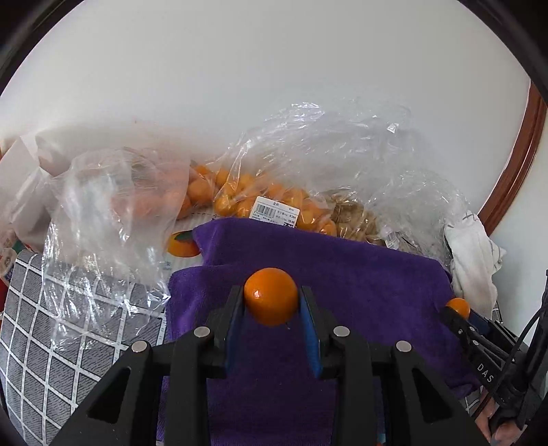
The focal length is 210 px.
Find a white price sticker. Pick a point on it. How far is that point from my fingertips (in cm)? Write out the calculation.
Where the fingertips would meet: at (270, 293), depth ≈ 13.1 cm
White price sticker: at (277, 212), depth ≈ 25.8 cm
Ahead = object depth − fingertip depth = 25.8 − 13.1 = 12.7 cm
Right of the fingertips ≈ 0.8 cm
Down from the fingertips ≈ -6.6 cm
Straight-line distance = √(ahead² + right² + down²) = √(12.7² + 0.8² + (-6.6)²) = 14.3 cm
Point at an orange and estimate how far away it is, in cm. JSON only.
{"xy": [200, 191], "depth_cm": 26.6}
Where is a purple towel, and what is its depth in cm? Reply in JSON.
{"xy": [343, 274], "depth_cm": 24.0}
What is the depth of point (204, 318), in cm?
14.5
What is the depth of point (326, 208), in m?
0.283
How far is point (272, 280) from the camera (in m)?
0.109
